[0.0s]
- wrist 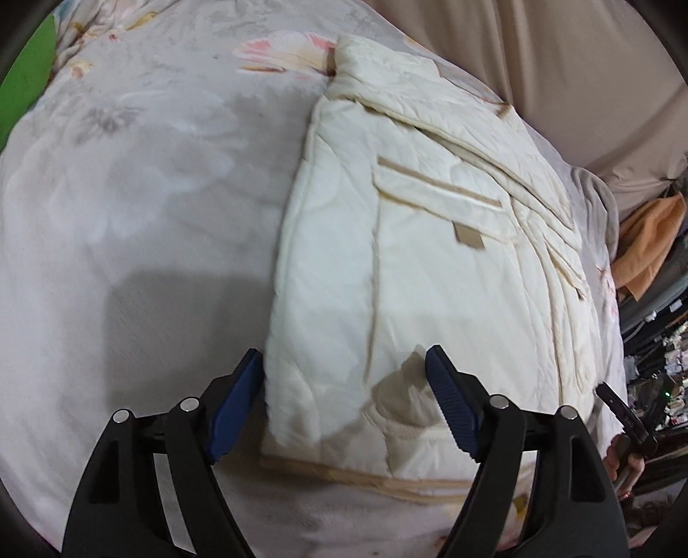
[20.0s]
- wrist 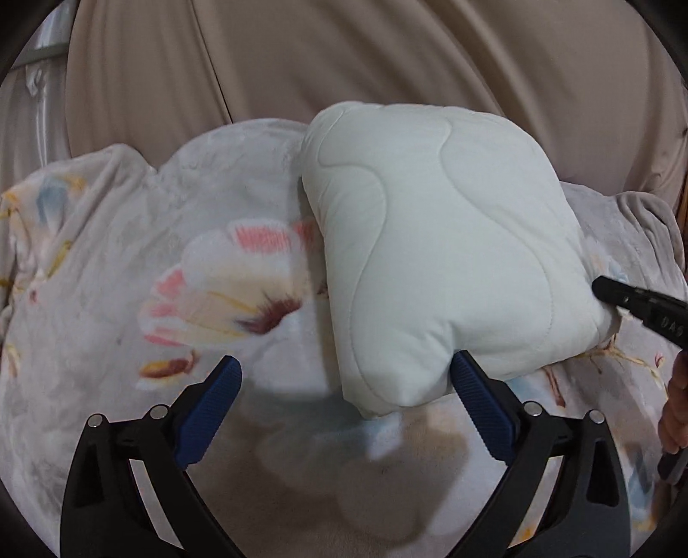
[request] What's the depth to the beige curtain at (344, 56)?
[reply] 28.9 centimeters
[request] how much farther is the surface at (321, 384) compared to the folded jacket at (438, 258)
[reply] 5.6 centimeters
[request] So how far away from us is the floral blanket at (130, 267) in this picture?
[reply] 23.4 centimeters
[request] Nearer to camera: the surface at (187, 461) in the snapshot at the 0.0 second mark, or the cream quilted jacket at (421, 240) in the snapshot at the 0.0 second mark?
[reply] the surface at (187, 461) in the snapshot at the 0.0 second mark
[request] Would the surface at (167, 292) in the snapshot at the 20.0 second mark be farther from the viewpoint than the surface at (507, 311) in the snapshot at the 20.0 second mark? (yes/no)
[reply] yes
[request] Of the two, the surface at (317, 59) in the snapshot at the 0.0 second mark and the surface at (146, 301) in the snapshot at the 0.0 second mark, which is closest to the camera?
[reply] the surface at (146, 301) in the snapshot at the 0.0 second mark
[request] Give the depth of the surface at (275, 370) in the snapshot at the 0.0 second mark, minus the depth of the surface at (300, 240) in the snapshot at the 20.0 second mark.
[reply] -15.6 centimeters
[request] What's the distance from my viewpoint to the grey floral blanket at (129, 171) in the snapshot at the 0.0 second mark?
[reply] 12.5 centimeters
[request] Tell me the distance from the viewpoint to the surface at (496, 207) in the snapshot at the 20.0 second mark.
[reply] 12.0 centimeters
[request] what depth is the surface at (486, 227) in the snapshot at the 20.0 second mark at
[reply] 11.4 centimeters
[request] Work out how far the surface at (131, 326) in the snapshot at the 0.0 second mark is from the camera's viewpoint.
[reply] 9.9 centimeters
